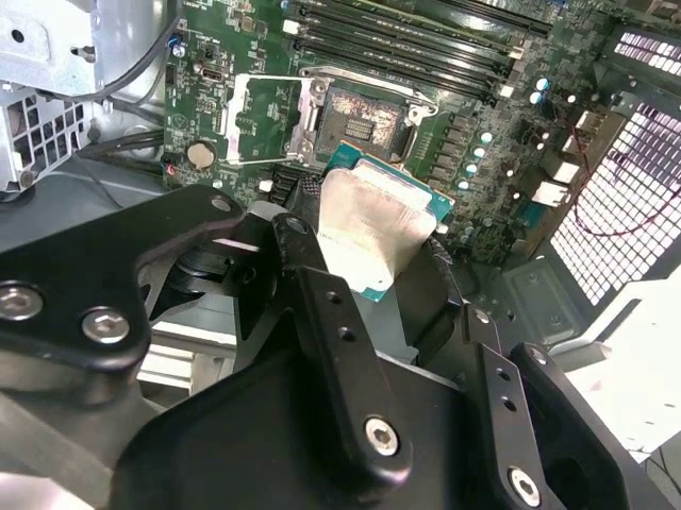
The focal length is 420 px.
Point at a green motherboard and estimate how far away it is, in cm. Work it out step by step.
Location: (460, 90)
Endpoints: (165, 132), (564, 132)
Apparent size = 564 - 165 = 399 px
Real size ≈ 29.8 cm
Distance from the camera = focal length × real size / apparent size = 420 × 29.8 / 399 = 31.4 cm
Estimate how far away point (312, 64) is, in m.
0.290
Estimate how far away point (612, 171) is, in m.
0.276
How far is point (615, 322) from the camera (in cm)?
24.5
